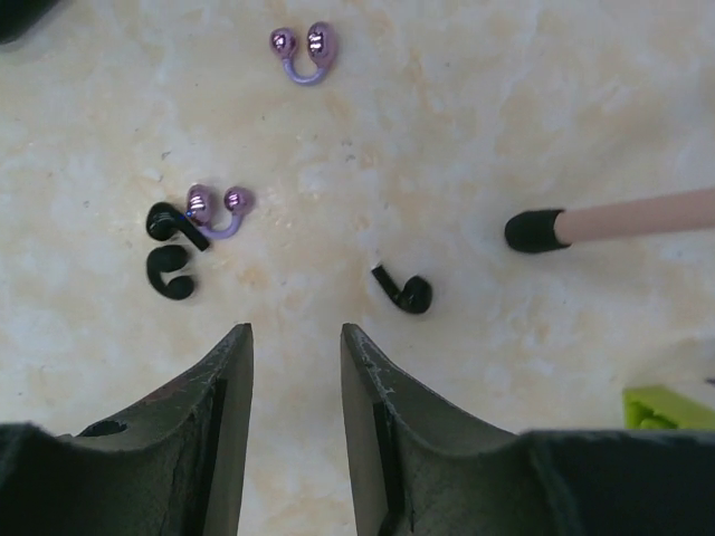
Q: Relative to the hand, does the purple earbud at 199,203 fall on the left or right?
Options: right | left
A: left
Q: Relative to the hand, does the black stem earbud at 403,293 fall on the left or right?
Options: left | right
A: right
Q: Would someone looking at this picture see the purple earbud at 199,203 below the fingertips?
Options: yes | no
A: no
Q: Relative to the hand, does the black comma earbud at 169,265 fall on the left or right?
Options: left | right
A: left
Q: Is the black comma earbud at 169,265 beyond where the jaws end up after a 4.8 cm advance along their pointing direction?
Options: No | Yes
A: Yes
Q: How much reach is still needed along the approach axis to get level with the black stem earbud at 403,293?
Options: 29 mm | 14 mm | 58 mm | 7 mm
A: 58 mm
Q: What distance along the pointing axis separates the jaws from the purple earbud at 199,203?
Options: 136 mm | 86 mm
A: 86 mm
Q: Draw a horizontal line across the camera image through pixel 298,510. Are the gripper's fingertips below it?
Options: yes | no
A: no
